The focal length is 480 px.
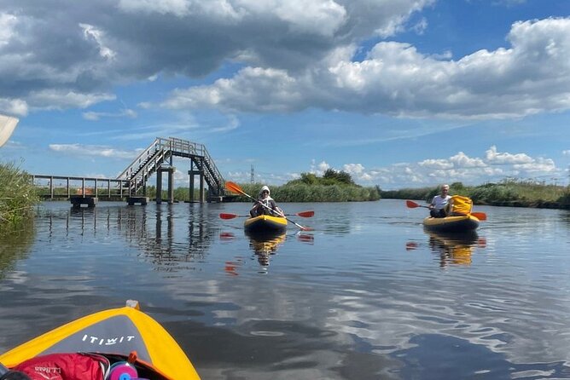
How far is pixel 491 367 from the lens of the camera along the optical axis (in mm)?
4324

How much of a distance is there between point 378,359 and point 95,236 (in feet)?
41.6

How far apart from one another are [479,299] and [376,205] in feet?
139

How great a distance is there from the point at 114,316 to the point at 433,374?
2.75 m

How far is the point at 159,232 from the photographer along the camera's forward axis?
56.1 ft

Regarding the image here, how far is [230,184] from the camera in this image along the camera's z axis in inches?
811

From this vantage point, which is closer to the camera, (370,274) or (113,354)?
(113,354)

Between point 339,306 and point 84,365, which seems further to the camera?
point 339,306

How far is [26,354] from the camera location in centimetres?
337

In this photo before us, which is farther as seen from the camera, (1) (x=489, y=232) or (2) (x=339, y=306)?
(1) (x=489, y=232)

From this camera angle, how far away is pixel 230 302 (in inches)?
259

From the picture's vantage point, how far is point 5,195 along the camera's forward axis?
15.4 m

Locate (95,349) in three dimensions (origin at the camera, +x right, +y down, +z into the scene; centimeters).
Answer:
(-139, 117, 355)

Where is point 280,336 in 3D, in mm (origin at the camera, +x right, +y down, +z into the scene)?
(-50, 1562, 5133)

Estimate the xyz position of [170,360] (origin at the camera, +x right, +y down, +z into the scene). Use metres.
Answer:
(-0.82, 1.22, 3.44)

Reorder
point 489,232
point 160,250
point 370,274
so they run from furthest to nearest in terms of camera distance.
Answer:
1. point 489,232
2. point 160,250
3. point 370,274

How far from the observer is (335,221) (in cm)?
2414

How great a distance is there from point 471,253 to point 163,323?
879cm

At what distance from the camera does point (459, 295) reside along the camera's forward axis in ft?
23.5

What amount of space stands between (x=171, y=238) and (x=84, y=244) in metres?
2.72

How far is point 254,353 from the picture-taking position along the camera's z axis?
462cm

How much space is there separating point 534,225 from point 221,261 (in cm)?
1689

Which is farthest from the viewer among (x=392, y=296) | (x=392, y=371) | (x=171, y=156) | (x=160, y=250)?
(x=171, y=156)
